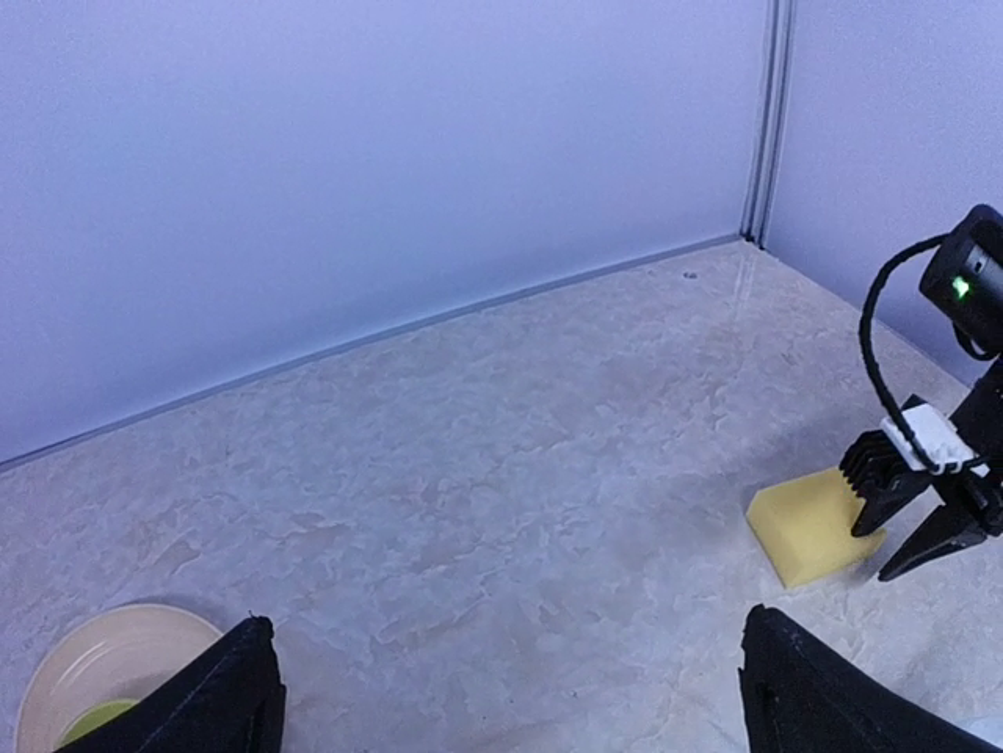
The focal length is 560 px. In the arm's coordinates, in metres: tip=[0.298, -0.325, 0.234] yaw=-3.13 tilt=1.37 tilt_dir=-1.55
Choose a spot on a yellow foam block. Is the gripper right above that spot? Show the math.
Yellow foam block: at (803, 518)
Where the gripper would land: below the image
Error right in the image ≈ 0.202 m
Error up in the image ≈ 0.165 m
Image right, in the arm's axes = (cos(yaw), sin(yaw)) = (cos(-3.13), sin(-3.13)) = (-1.000, -0.012)
Image up, in the arm's axes = (-sin(yaw), cos(yaw)) = (0.012, -1.000)
Move = error right * image right + error up * image up = 0.202 * (-1.000, -0.012) + 0.165 * (0.012, -1.000) = (-0.200, -0.167) m
Target = tip + move = (0.298, -0.325) + (-0.200, -0.167) = (0.098, -0.492) m
Distance to move = sqrt((-0.200)^2 + (-0.167)^2) = 0.261 m
Lined up (within 0.02 m)? 0.261 >= 0.02, so no
